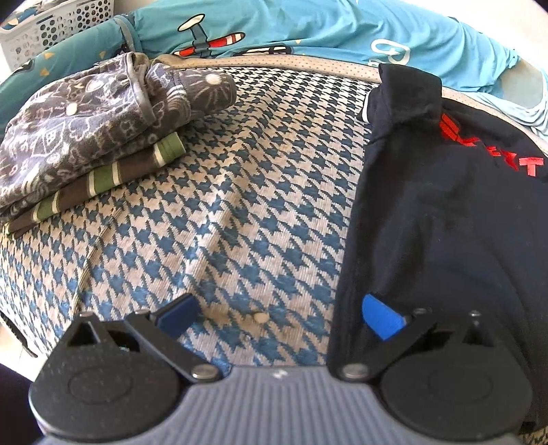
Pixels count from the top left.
Q: Distance of the black shirt near (445, 212) from the lens?
[a] 3.7 in
[b] 7.7 in
A: b
Q: Tell me how far into the scene the houndstooth cover near (219, 204) sits, measured from the camera.
[a] 10.8 in
[b] 7.6 in
A: b
Q: Could you estimate how far the surface at (290, 285) is from the camera?
[a] 11.3 in
[b] 6.4 in
[c] 3.7 in
A: b
Q: Okay, how far behind the surface at (369, 329) does the surface at (319, 23) sit?
[a] 15.5 in
[b] 7.5 in
A: b
